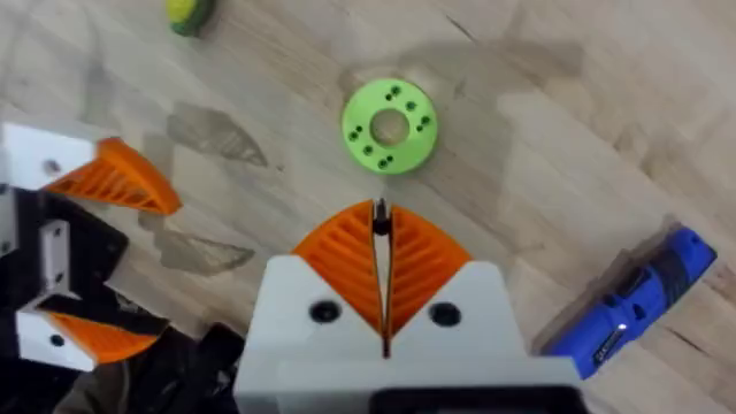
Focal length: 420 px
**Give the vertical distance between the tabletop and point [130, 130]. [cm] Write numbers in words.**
zero centimetres

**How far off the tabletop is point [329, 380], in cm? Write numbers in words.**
thirty-four centimetres

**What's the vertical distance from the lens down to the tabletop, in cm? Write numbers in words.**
forty-one centimetres

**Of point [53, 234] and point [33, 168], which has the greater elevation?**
point [33, 168]

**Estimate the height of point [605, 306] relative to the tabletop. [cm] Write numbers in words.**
three centimetres

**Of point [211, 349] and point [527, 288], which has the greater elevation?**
point [211, 349]

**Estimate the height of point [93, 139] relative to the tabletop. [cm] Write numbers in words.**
seventeen centimetres

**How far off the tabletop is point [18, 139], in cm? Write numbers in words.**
eighteen centimetres

